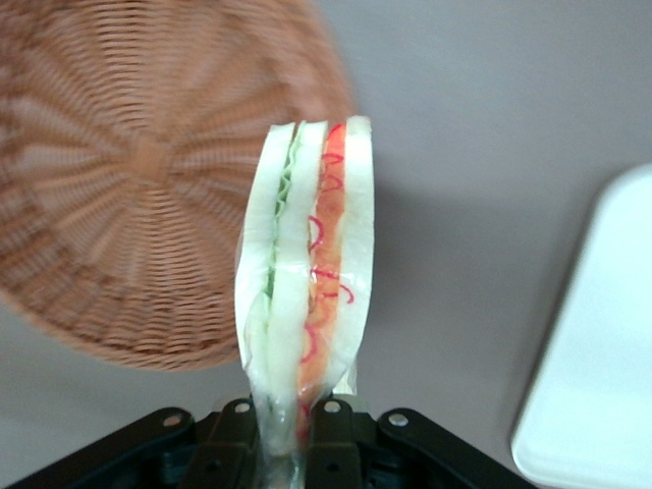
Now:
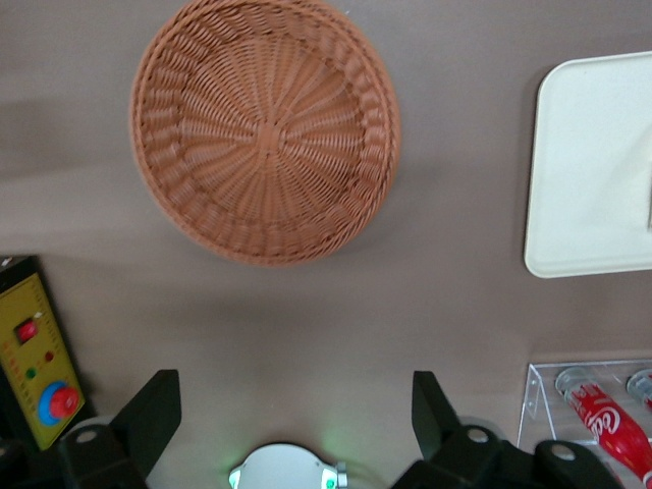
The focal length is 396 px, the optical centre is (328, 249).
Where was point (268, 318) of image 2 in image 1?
[116, 418]
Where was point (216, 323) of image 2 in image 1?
[38, 405]
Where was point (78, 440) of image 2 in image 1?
on the gripper
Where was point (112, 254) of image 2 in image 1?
out of view
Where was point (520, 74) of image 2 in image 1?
[576, 165]
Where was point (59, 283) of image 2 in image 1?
out of view
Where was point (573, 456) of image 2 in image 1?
on the gripper
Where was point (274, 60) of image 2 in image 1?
[183, 37]
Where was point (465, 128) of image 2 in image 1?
[469, 225]
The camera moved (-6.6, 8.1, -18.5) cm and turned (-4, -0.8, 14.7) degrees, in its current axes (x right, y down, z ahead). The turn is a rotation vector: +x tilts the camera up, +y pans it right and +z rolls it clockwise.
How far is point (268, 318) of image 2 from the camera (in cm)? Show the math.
In image 1: (116, 418)
Lens distortion: small
Corrected for the turn = (116, 418) rotated by (4, 0.8, -14.7) degrees = (174, 431)
Disparity in y = 431 - 318 = 113 px
Pixels from centre = 431 - 249 = 182 px
Depth = (focal length * move down - pixels from centre * move ahead) / disparity = (396 * 8.1 - 182 * (-18.5)) / 113 = (3207.6 - (-3367)) / 113 = 6574.6 / 113 = 58.2 cm
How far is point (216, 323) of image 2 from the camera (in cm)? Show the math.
In image 1: (38, 405)
Lens distortion: small
Corrected for the turn = (38, 405) rotated by (4, 0.8, -14.7) degrees = (98, 437)
Disparity in x = 98 - 216 = -118 px
Pixels from centre = 98 - 328 = -230 px
Depth = (focal length * move right - pixels from centre * move ahead) / disparity = (396 * (-6.6) - (-230) * (-18.5)) / (-118) = (-2613.6 - 4255) / (-118) = -6868.6 / (-118) = 58.2 cm
